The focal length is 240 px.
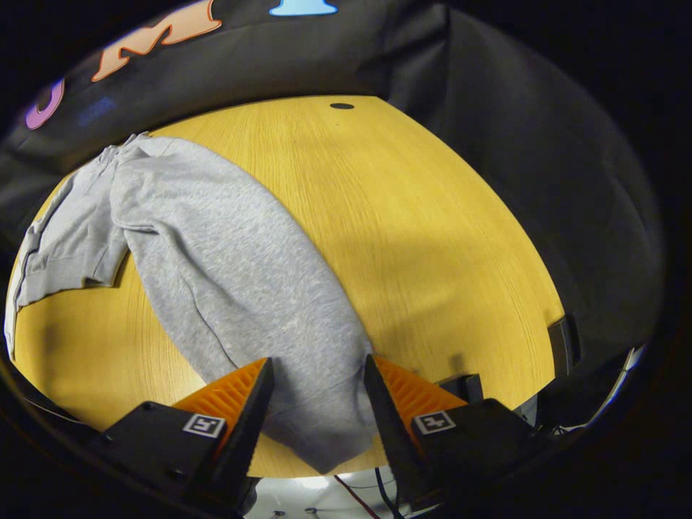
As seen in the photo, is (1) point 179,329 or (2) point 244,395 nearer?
(2) point 244,395

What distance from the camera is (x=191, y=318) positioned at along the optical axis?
14.2cm

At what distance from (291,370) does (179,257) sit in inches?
5.52

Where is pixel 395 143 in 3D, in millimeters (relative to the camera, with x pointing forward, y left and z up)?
(323, -84, 209)

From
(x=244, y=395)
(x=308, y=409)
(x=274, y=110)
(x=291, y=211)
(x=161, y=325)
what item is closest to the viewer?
(x=244, y=395)

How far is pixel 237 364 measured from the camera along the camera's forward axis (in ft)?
0.425

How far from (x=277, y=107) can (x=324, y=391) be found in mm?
601

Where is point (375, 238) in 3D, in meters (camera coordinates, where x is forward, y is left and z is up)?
(0.213, -0.028, 0.022)

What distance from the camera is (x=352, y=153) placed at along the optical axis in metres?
0.296

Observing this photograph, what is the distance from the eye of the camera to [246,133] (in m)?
0.338

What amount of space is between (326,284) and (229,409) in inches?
4.57

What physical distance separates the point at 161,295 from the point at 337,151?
29.7 centimetres

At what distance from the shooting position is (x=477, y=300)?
0.183m

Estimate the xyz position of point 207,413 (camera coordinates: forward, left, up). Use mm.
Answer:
(63, 56, -74)

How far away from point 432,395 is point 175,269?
0.213 meters

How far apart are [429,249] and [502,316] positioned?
0.341 feet

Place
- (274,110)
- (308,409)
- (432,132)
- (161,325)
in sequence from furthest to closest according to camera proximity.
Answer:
(432,132), (274,110), (161,325), (308,409)

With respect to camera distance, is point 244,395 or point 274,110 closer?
point 244,395

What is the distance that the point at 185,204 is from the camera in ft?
0.658

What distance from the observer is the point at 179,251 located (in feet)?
0.542

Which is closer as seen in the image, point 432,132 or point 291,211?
point 291,211

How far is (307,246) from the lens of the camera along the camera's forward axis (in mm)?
184

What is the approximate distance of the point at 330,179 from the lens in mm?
259
